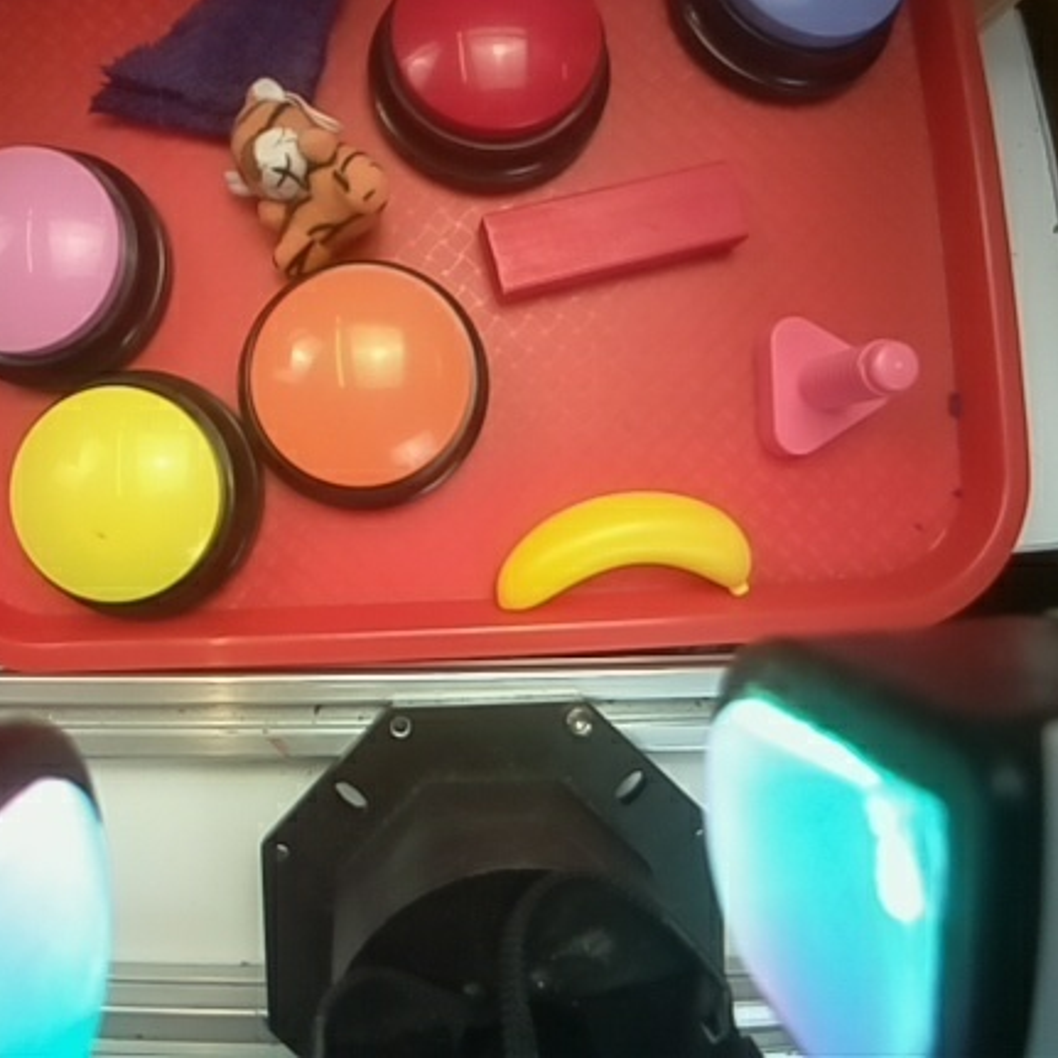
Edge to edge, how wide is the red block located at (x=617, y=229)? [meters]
0.032 meters
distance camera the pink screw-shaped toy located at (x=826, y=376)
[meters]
0.263 meters
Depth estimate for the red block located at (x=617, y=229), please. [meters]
0.281 meters
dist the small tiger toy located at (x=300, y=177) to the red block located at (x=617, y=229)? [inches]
4.3 inches
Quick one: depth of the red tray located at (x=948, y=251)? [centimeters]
29.4 centimeters
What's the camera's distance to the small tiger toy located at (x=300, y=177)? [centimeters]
26.1 centimeters
